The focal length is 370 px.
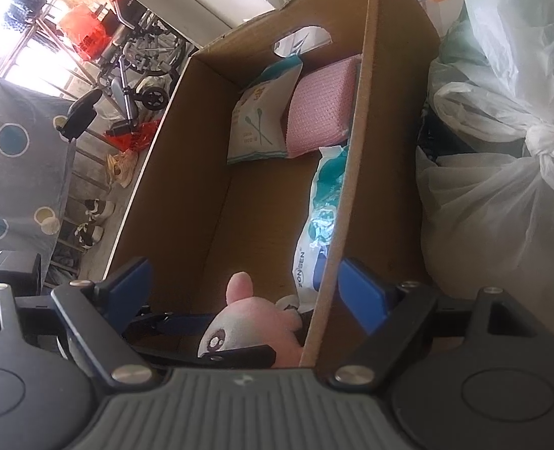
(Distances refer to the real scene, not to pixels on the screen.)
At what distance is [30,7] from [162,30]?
873 mm

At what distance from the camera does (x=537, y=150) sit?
0.153 m

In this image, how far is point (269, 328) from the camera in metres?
0.276

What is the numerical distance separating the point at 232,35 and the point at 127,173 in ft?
6.126

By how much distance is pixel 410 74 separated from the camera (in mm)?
249

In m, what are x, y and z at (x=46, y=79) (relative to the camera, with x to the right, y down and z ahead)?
(-1.521, -0.932, 2.036)

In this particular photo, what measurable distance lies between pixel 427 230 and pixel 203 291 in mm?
291

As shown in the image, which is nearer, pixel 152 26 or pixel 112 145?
pixel 152 26

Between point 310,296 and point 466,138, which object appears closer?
point 466,138

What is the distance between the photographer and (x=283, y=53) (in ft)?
1.353

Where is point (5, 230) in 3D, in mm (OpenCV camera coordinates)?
(-1608, 88, 1849)

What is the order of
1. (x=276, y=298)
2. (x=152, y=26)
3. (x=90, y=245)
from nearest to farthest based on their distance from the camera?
1. (x=276, y=298)
2. (x=152, y=26)
3. (x=90, y=245)

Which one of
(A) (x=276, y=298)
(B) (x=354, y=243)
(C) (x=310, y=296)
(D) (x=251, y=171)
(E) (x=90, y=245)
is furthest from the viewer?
(E) (x=90, y=245)

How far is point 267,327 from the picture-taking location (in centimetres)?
27.7

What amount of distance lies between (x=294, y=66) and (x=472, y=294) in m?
0.327

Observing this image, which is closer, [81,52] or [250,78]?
[250,78]

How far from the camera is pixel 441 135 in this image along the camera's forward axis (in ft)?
0.705

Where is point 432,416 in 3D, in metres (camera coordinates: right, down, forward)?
(0.024, 0.030, 0.049)

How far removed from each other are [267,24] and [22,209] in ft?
7.140

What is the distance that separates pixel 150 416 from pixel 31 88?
2562 mm

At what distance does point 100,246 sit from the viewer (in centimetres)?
208.3

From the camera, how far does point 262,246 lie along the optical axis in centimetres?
40.2

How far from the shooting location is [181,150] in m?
0.436
